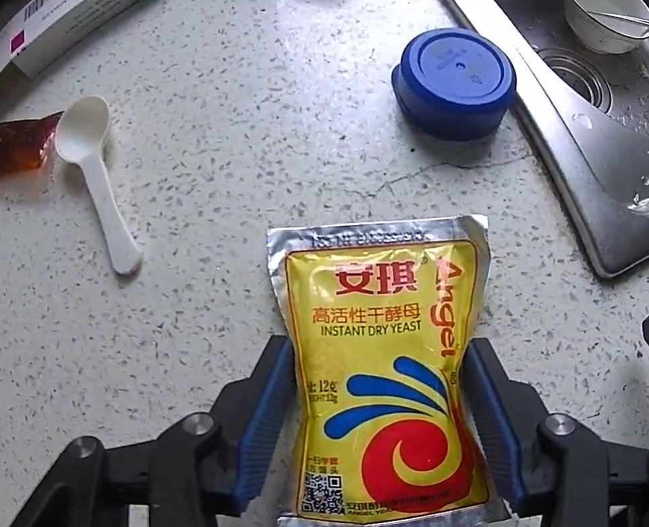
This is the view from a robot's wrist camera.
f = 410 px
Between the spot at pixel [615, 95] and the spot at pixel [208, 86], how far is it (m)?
Close to 0.444m.
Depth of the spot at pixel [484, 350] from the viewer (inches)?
Approximately 4.0in.
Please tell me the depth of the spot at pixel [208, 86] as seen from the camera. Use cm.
That's 15.5cm.
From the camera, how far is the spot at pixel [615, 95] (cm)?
Close to 35.1cm.
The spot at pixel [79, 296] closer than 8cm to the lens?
No
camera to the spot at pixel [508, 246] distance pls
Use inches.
Its depth is about 5.0in.
